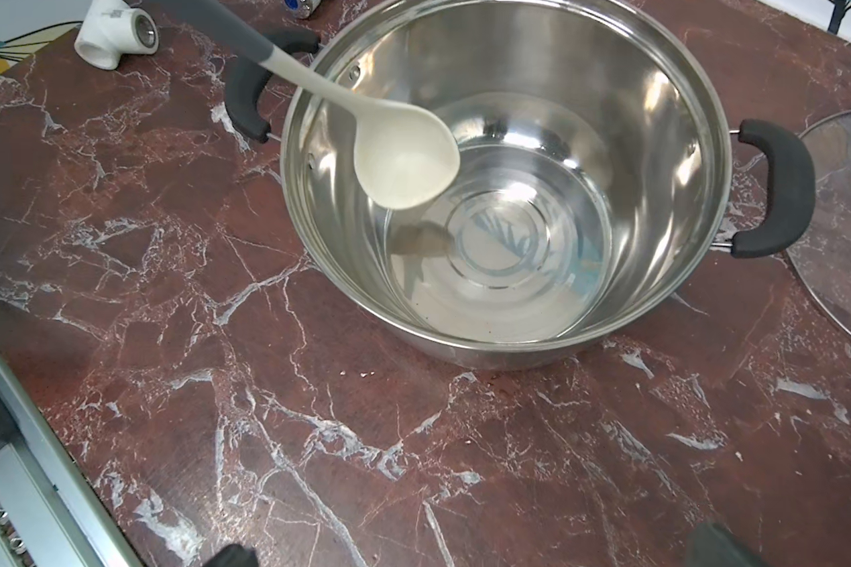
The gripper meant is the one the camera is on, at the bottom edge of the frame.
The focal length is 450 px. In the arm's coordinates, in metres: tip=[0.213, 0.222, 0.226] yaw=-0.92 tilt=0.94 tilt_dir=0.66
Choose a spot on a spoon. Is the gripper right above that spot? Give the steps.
Spoon: pixel (404, 145)
Spot straight below the gripper: (475, 542)
Offset right in the picture ≈ -0.052 m
Offset up in the picture ≈ 0.237 m
Picture right, in the arm's axes = (cos(yaw), sin(yaw)) = (cos(-0.92), sin(-0.92)) = (0.606, -0.796)
Picture up, in the arm's axes = (-sin(yaw), cos(yaw)) = (0.796, 0.606)
Move = offset right × picture right + offset up × picture up = -0.052 × (0.606, -0.796) + 0.237 × (0.796, 0.606) = (0.157, 0.185) m
Goal = tip + move = (0.213, 0.222) + (0.157, 0.185) = (0.370, 0.407) m
Length of the move = √(0.157² + 0.185²) = 0.243 m
Lined up (within 0.02 m)? 0.243 ≥ 0.02, so no
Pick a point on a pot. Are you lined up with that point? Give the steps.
Pot: pixel (573, 223)
Spot straight below the gripper: (475, 542)
Offset right in the picture ≈ 0.080 m
Offset up in the picture ≈ 0.217 m
Picture right, in the arm's axes = (cos(yaw), sin(yaw)) = (cos(-0.92), sin(-0.92)) = (0.606, -0.796)
Picture up, in the arm's axes = (-sin(yaw), cos(yaw)) = (0.796, 0.606)
Move = offset right × picture right + offset up × picture up = 0.080 × (0.606, -0.796) + 0.217 × (0.796, 0.606) = (0.221, 0.068) m
Goal = tip + move = (0.213, 0.222) + (0.221, 0.068) = (0.434, 0.290) m
Length of the move = √(0.221² + 0.068²) = 0.231 m
Lined up (within 0.02 m)? 0.231 ≥ 0.02, so no
